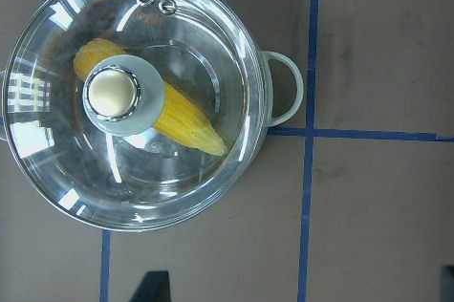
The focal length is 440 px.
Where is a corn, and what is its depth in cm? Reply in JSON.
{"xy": [183, 122], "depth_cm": 45.4}
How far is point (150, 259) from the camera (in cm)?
54.7
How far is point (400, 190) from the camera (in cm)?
54.0
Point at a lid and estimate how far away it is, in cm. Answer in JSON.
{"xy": [89, 144], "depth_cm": 47.4}
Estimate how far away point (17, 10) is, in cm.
54.7
